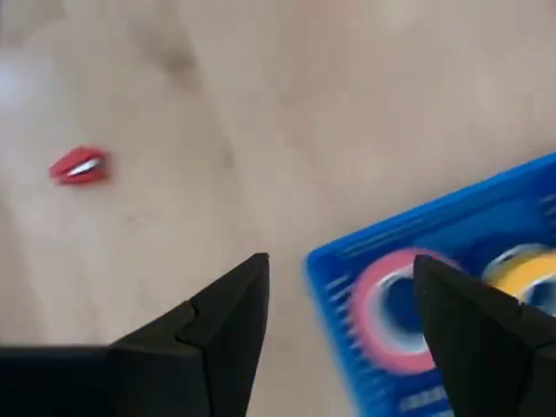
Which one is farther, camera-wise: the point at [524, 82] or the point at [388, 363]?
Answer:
The point at [524, 82]
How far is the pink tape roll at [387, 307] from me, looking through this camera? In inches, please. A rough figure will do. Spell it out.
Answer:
Eight inches
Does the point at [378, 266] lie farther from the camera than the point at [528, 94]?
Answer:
No
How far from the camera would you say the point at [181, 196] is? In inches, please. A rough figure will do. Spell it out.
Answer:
Eleven inches
